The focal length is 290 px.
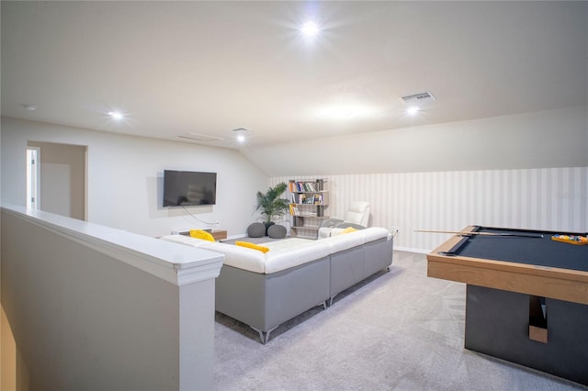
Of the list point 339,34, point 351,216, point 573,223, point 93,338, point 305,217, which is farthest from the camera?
point 305,217

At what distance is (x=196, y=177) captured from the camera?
6715 millimetres

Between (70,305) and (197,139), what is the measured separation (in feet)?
15.4

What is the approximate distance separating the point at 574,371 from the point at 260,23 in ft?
10.2

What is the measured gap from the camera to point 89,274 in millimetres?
1689

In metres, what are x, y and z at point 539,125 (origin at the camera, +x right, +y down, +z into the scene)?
(3.39, -0.97, 4.04)

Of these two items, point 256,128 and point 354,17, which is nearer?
point 354,17

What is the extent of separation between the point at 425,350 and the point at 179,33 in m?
3.00

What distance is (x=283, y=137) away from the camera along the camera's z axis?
19.1 ft

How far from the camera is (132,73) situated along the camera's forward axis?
2.73m

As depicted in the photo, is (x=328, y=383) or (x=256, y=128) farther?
(x=256, y=128)

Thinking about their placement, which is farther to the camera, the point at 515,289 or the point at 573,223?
the point at 573,223

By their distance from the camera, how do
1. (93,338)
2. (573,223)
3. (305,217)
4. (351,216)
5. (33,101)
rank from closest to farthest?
(93,338) < (33,101) < (573,223) < (351,216) < (305,217)

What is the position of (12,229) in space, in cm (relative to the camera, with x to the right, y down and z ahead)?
(-322, 38, 334)

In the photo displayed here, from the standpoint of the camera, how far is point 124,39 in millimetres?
2096

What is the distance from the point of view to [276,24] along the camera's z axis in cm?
189

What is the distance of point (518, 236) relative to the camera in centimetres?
302

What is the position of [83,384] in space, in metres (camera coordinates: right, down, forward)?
(-1.36, 1.22, 1.88)

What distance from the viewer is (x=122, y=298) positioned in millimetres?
1362

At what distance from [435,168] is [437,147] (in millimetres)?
661

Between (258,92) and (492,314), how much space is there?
2945mm

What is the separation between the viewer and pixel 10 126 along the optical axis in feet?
14.7

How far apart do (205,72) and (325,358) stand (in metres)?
2.64
